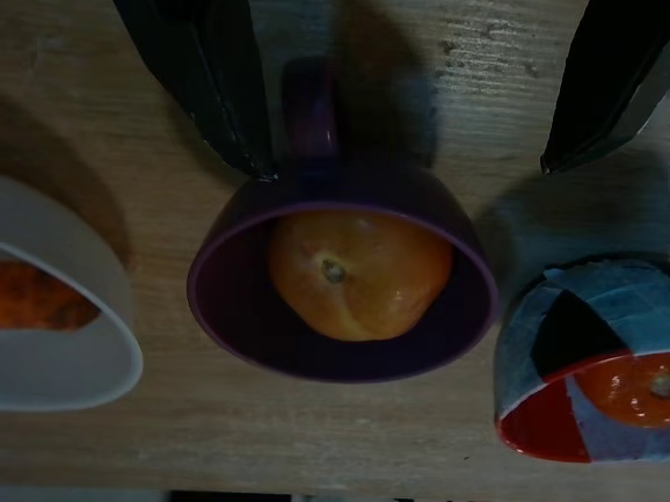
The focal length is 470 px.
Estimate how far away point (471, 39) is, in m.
0.15
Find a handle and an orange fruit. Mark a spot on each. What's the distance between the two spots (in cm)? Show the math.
Handle: at (307, 95), depth ≈ 13.5 cm
Orange fruit: at (37, 302), depth ≈ 20.4 cm
Gap across the image ≈ 14.6 cm
Depth gap = 20.4 - 13.5 = 6.9 cm
Distance = √(gap across the image² + depth gap²) = √(14.6² + 6.9²) = 16.1 cm
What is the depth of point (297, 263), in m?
0.15
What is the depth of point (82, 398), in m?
0.23
